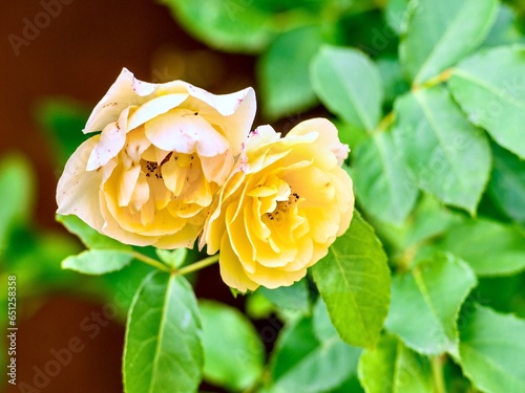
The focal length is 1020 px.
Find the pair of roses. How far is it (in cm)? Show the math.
Position in the image: (210, 180)
Edge pixels: (80, 147), (351, 218)
Apparent size = sqrt((351 - 80)^2 + (218 - 147)^2) = 280 px
True size: about 11.9 cm
Depth = focal length * true size / apparent size = 1020 * 11.9 / 280 = 43.4 cm
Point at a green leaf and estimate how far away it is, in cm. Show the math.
Position in the image: (355, 284)
Edge pixels: (355, 212), (359, 346)
Apparent size = sqrt((359 - 355)^2 + (346 - 212)^2) = 134 px
True size: about 6.3 cm
Depth = focal length * true size / apparent size = 1020 * 6.3 / 134 = 48.0 cm
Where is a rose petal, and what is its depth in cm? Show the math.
Position in the image: (81, 188)
Edge pixels: (80, 146), (84, 221)
Apparent size = sqrt((84 - 80)^2 + (221 - 146)^2) = 75 px
True size: about 3.3 cm
Depth = focal length * true size / apparent size = 1020 * 3.3 / 75 = 44.9 cm
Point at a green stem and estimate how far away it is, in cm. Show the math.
Position in the image: (198, 264)
Edge pixels: (177, 273), (217, 257)
Apparent size = sqrt((217 - 177)^2 + (273 - 257)^2) = 43 px
True size: about 2.1 cm
Depth = focal length * true size / apparent size = 1020 * 2.1 / 43 = 49.8 cm
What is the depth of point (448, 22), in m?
0.597
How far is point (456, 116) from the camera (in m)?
0.564
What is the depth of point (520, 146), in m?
0.523
